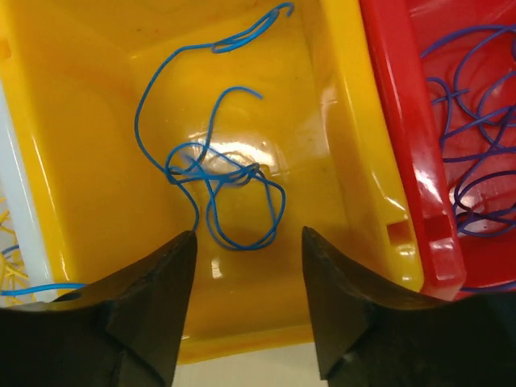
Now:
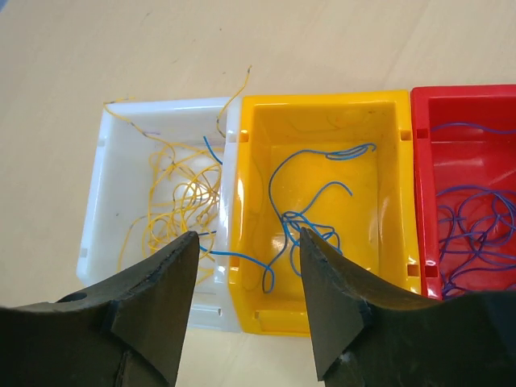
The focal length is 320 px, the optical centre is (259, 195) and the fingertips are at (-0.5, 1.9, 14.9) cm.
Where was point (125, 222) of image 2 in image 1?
out of view
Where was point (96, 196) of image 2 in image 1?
out of view
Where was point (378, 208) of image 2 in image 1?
[320, 113]
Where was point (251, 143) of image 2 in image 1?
[23, 58]
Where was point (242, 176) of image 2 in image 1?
[32, 135]
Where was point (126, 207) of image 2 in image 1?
out of view
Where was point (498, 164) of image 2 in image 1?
out of view
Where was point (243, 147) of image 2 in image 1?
[8, 71]
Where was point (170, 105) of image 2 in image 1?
out of view
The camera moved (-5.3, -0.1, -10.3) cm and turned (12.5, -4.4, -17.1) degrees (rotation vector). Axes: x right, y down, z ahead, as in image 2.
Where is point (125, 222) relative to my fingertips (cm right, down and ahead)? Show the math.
In image 1: out of view, so can't triangulate
Estimated depth ≈ 27.9 cm
Right of the camera = (x - centre x) · depth / focal length = (125 - 259) · 27.9 / 320 = -11.7 cm
Down from the camera = (y - centre y) · depth / focal length = (222 - 195) · 27.9 / 320 = 2.4 cm
From the fingertips = (right, down, depth) - fingertips = (-11.7, 2.4, 27.9) - (-0.5, 1.9, 14.9) = (-11.2, 0.5, 13.0) cm
Would closing now pinch that exact spot? no
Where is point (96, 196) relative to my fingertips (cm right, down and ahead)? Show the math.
In image 1: out of view, so can't triangulate
Estimated depth ≈ 25.1 cm
Right of the camera = (x - centre x) · depth / focal length = (96 - 259) · 25.1 / 320 = -12.8 cm
Down from the camera = (y - centre y) · depth / focal length = (196 - 195) · 25.1 / 320 = 0.1 cm
From the fingertips = (right, down, depth) - fingertips = (-12.8, 0.1, 25.1) - (-0.5, 1.9, 14.9) = (-12.3, -1.8, 10.2) cm
Would closing now pinch that exact spot? no
